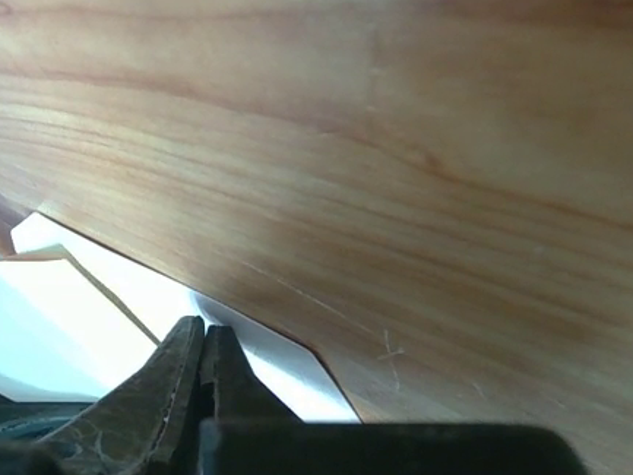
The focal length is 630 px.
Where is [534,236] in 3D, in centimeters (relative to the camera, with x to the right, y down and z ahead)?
(1.7, 0.0, 5.4)

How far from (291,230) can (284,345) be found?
0.050m

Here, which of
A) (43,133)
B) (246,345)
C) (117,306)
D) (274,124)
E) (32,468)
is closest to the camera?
(32,468)

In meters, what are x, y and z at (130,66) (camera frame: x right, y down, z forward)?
(-0.022, -0.020, 0.073)

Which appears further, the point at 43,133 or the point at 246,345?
the point at 246,345

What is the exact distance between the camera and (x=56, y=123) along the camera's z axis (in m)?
0.106

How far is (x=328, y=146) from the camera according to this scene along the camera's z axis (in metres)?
0.062

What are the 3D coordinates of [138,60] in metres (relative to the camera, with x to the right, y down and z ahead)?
(-0.021, -0.020, 0.071)

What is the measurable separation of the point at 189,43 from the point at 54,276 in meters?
0.159

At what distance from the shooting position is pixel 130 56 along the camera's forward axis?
0.071 meters

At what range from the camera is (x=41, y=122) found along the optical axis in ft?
0.362

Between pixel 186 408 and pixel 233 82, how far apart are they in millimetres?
51

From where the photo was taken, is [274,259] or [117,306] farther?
[117,306]

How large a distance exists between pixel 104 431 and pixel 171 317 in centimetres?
9.5

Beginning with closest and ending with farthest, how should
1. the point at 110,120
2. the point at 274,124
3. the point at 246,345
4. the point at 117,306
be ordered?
the point at 274,124 → the point at 110,120 → the point at 246,345 → the point at 117,306

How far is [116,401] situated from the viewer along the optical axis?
9.1 cm

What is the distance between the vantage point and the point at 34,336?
23.7 cm

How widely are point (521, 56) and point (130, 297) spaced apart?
0.165 m

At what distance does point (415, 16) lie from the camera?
43 millimetres

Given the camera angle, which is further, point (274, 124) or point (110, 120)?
point (110, 120)

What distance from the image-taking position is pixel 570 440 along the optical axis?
0.081m

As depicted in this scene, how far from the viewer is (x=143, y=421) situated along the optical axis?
3.27 inches
